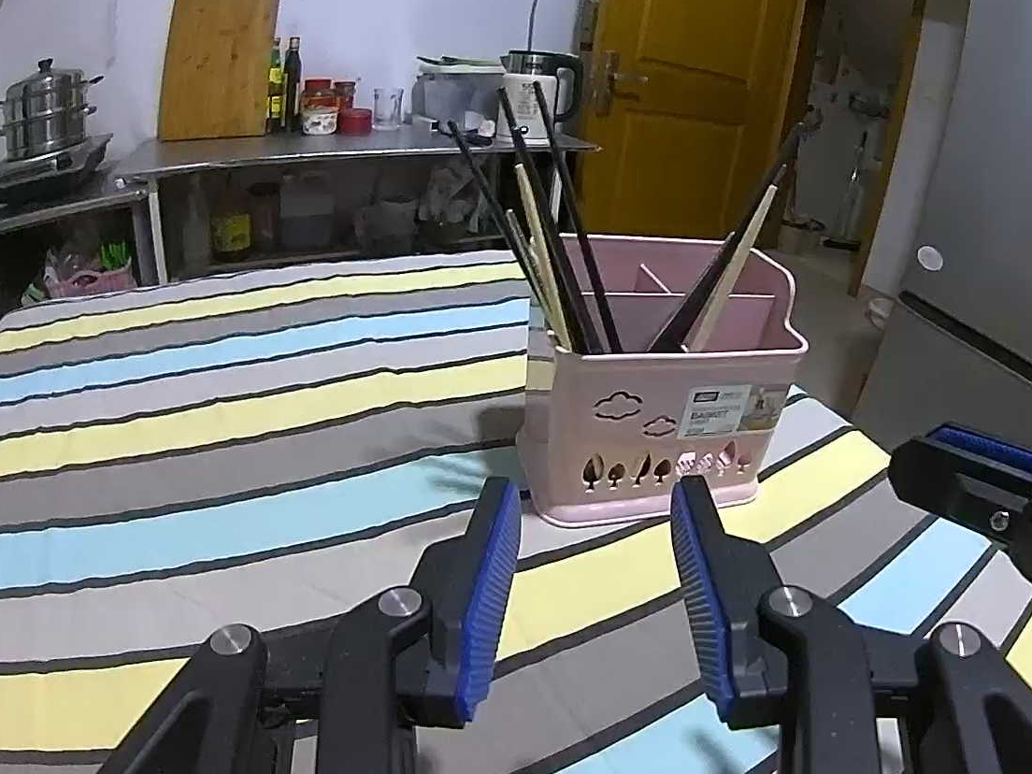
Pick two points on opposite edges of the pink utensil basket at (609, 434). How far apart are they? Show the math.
Real size ≈ 17.2 cm
Opposite edges: (654, 515), (671, 239)
Apparent size = √((671 - 654)² + (515 - 239)²) = 277 px
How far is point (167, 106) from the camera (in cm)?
111.2
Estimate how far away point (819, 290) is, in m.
2.989
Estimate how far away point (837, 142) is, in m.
3.605
